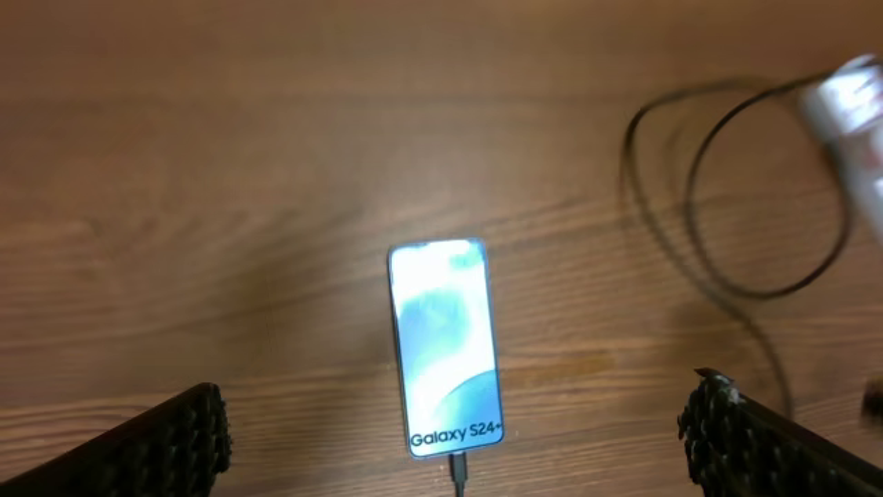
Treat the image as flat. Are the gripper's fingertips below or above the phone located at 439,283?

Below.

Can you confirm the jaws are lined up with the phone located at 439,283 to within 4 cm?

Nope.

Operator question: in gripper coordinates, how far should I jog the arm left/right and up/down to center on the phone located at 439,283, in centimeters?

left 0.2; down 10.3

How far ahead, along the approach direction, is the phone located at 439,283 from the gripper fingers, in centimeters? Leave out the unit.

22.8

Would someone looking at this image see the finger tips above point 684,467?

Yep.

